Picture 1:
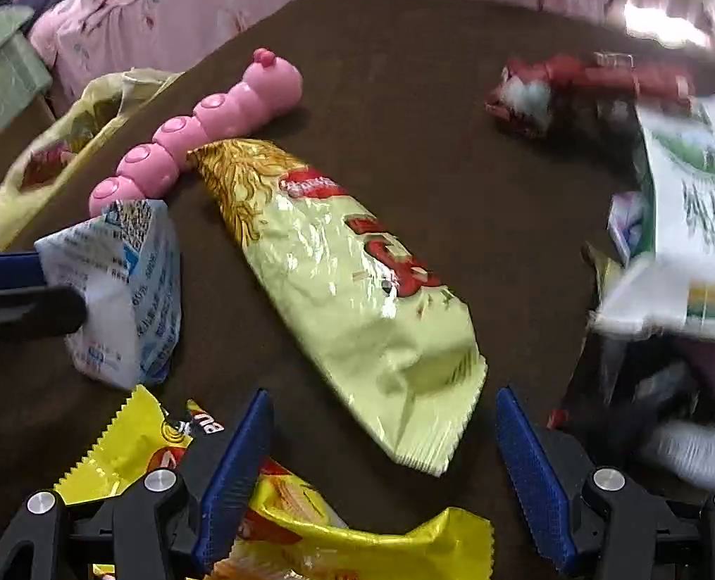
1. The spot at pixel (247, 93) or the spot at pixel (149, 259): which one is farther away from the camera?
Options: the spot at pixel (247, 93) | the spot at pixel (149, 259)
the spot at pixel (247, 93)
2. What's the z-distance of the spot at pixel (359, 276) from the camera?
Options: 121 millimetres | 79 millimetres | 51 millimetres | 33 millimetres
121 millimetres
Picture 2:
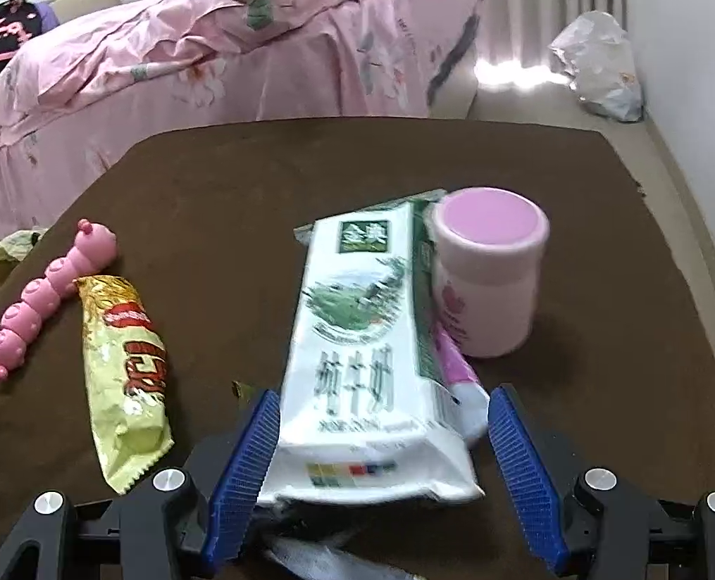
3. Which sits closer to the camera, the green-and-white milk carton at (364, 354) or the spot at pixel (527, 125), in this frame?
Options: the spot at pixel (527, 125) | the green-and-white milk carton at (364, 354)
the green-and-white milk carton at (364, 354)
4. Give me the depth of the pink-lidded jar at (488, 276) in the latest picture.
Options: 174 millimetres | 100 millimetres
174 millimetres
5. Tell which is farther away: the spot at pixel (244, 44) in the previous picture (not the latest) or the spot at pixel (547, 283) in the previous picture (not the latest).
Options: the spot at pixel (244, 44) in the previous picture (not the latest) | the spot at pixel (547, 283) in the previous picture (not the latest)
the spot at pixel (244, 44) in the previous picture (not the latest)
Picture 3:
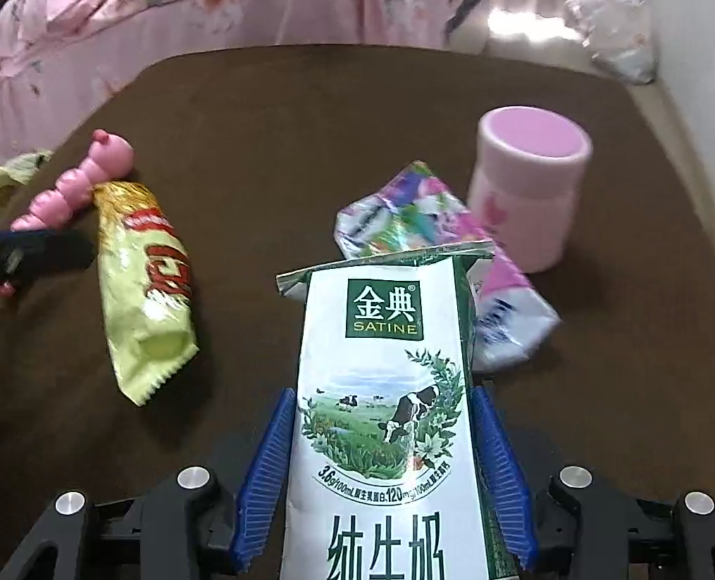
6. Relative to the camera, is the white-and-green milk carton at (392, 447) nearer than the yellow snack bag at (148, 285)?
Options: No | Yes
Yes
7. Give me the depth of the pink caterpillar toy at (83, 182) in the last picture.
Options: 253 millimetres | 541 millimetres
253 millimetres
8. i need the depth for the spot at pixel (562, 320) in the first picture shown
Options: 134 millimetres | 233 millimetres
134 millimetres
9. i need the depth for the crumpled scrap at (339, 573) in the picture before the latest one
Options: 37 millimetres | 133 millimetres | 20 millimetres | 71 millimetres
133 millimetres
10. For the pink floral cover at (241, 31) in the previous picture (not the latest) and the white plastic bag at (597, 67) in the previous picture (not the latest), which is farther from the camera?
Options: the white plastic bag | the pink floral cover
the white plastic bag
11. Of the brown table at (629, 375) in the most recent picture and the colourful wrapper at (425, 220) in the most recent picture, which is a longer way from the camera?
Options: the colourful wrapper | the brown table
the colourful wrapper
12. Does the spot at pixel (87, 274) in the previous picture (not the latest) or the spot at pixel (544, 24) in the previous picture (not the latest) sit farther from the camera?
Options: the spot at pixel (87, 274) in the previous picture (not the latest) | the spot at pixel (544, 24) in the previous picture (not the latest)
the spot at pixel (544, 24) in the previous picture (not the latest)
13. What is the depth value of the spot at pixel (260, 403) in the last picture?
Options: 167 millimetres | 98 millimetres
167 millimetres
